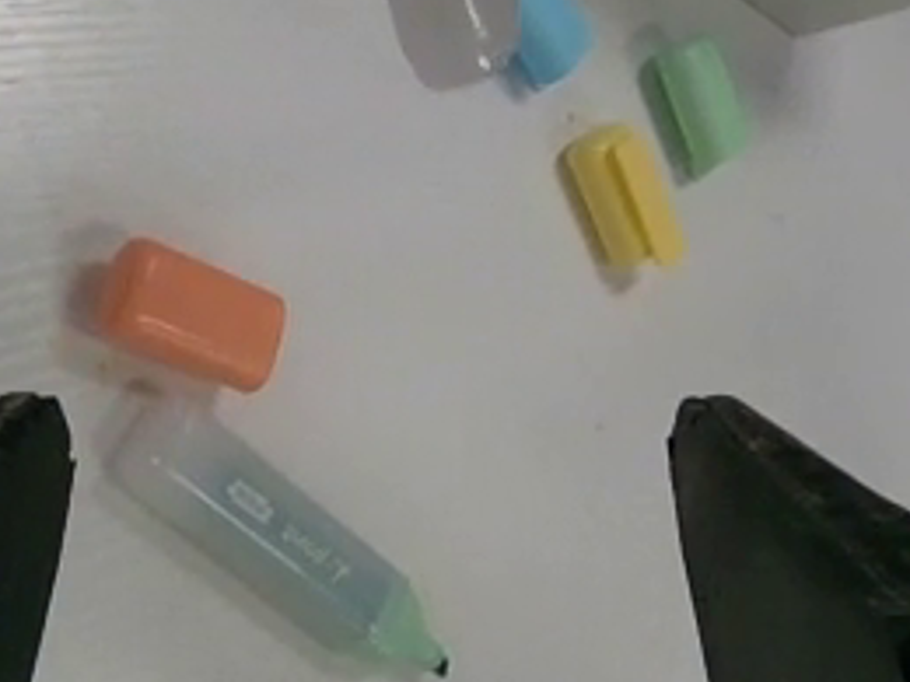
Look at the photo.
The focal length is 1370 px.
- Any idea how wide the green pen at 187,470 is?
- 2.2 centimetres, roughly.
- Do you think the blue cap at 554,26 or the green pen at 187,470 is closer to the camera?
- the green pen
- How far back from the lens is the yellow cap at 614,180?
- Approximately 39.8 centimetres.
